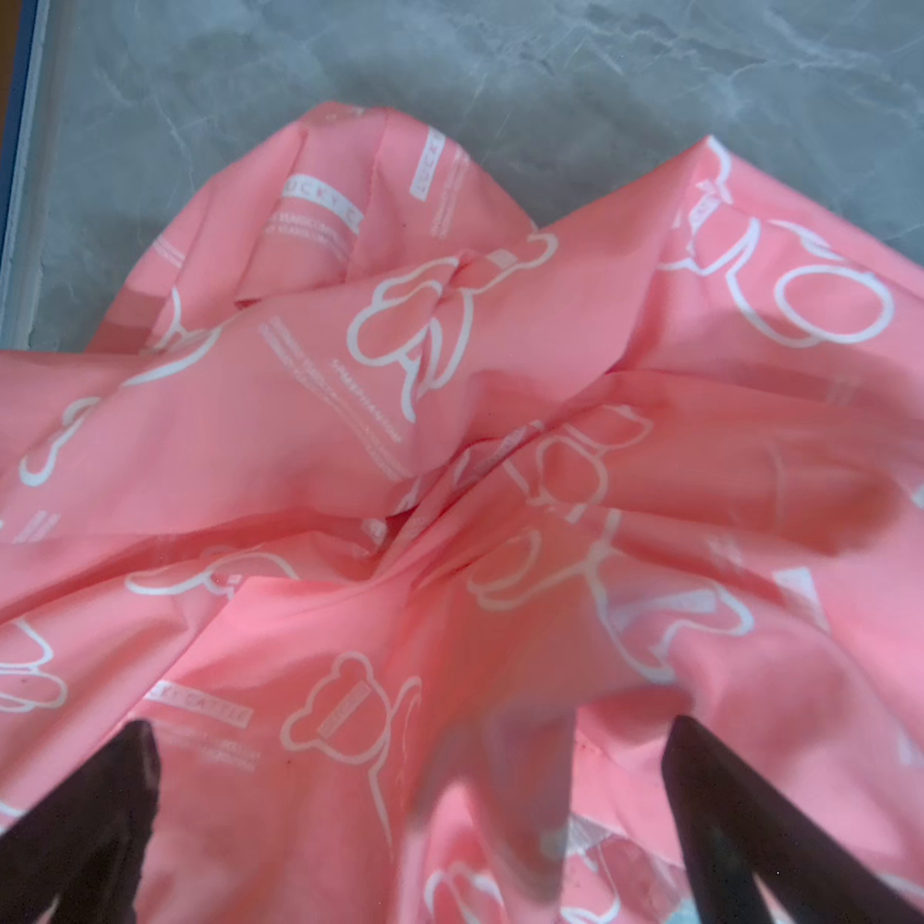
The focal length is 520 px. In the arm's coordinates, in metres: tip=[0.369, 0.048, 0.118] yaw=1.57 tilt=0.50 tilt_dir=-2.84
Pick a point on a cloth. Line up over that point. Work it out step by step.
Cloth: pixel (450, 489)
Spot straight below the gripper: (415, 754)
Offset right in the picture ≈ 0.002 m
Offset up in the picture ≈ 0.042 m
Picture right, in the arm's axes = (cos(yaw), sin(yaw)) = (cos(1.57), sin(1.57)) = (0.001, 1.000)
Picture up, in the arm's axes = (-sin(yaw), cos(yaw)) = (-1.000, 0.001)
Move = offset right × picture right + offset up × picture up = 0.002 × (0.001, 1.000) + 0.042 × (-1.000, 0.001) = (-0.042, 0.002) m
Goal = tip + move = (0.369, 0.048) + (-0.042, 0.002) = (0.327, 0.050) m
Distance to move = √((-0.042)² + 0.002²) = 0.042 m
Lined up before moving (within 0.02 m)? 0.042 ≥ 0.02, so no
